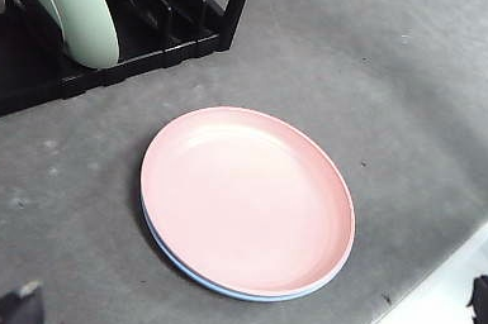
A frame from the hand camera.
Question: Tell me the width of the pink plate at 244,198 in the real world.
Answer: Looks like 202 mm.

